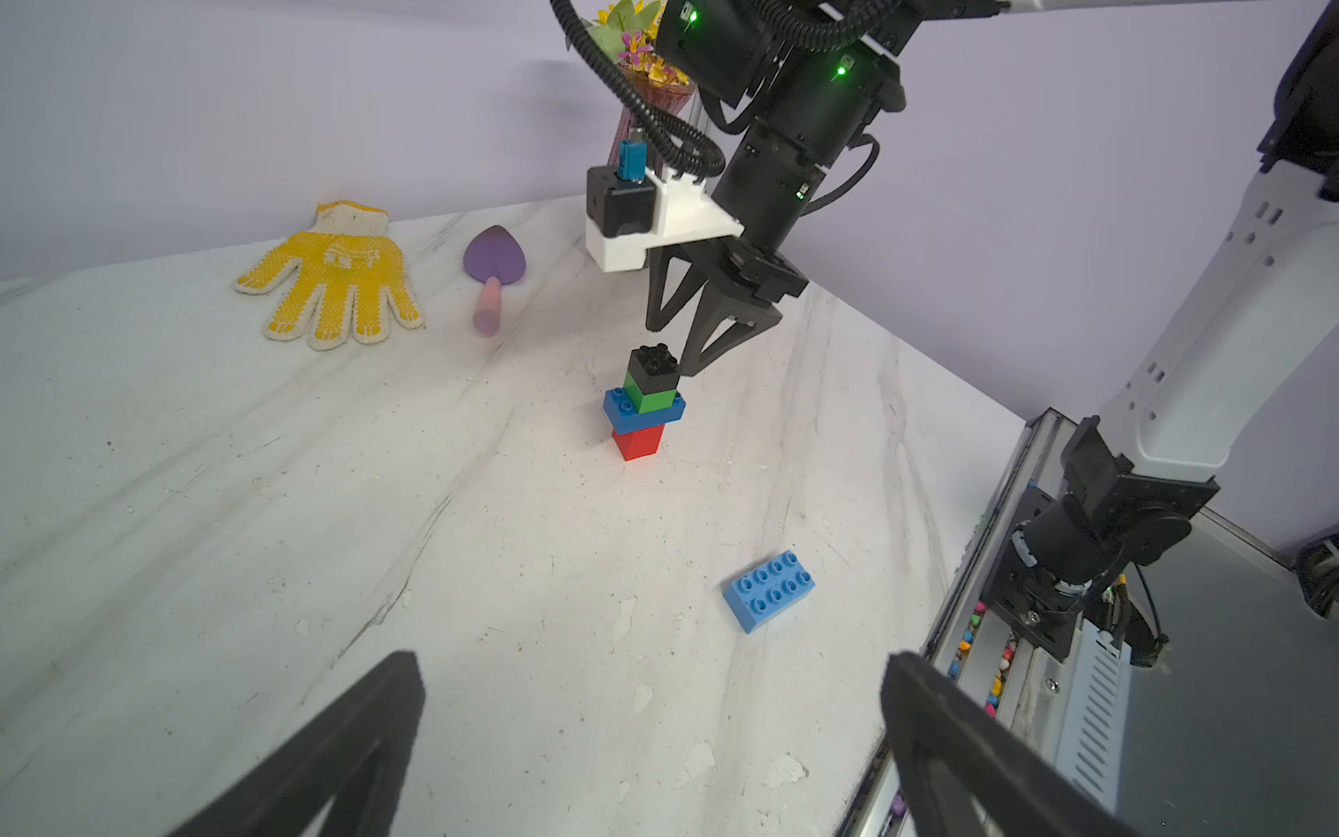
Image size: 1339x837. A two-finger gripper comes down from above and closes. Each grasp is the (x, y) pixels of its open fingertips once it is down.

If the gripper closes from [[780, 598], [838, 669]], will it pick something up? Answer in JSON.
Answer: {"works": false, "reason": "finger_hits_object"}

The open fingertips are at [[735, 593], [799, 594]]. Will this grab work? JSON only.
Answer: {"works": false, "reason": "too_narrow"}

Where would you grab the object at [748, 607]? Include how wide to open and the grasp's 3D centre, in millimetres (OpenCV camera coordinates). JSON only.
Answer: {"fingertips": [[746, 562], [791, 627]], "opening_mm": 54, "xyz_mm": [83, 132, 364]}

